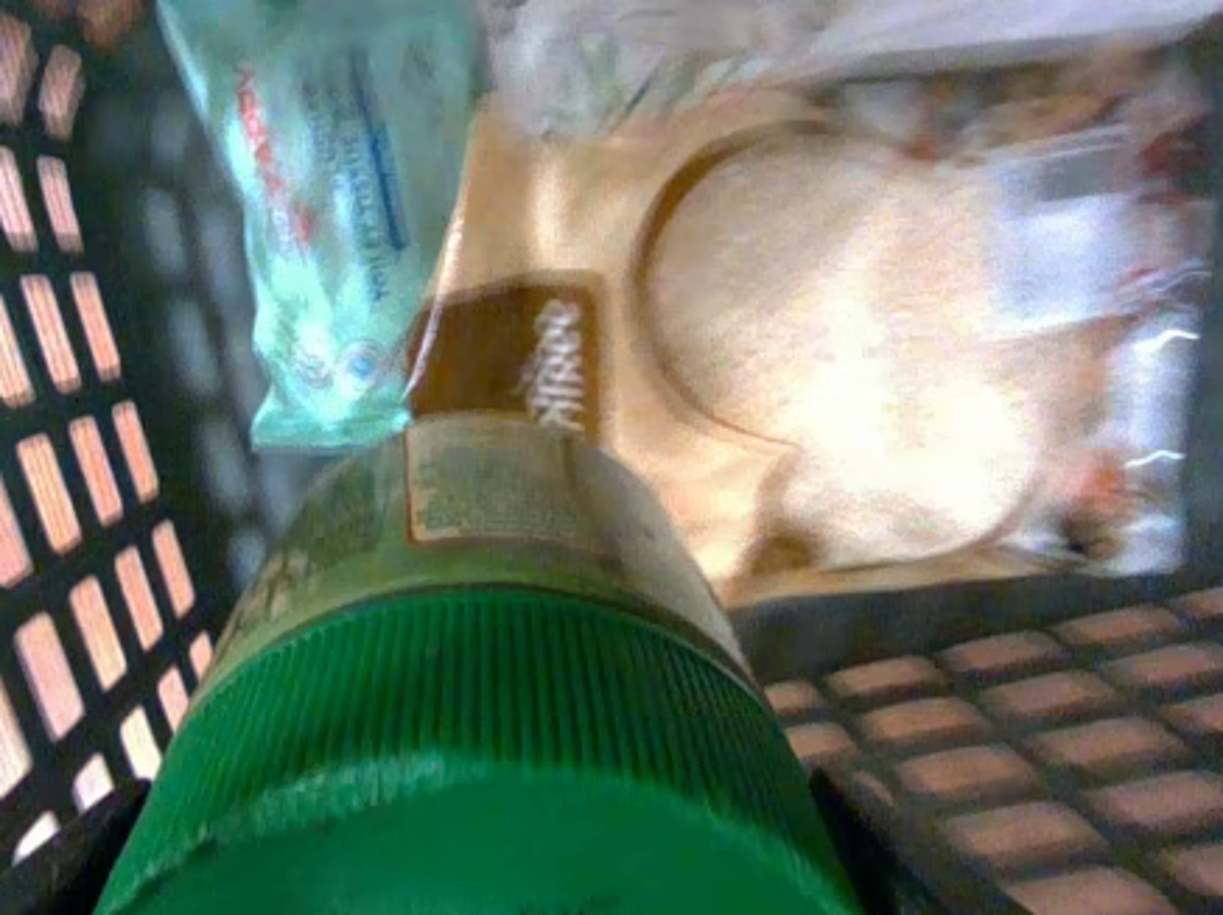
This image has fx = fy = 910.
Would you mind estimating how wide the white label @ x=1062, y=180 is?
The white label @ x=1062, y=180: about 3.6 cm.

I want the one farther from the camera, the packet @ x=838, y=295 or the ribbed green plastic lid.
The packet is further.

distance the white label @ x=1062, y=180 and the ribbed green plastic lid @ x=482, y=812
About 25.4 cm.

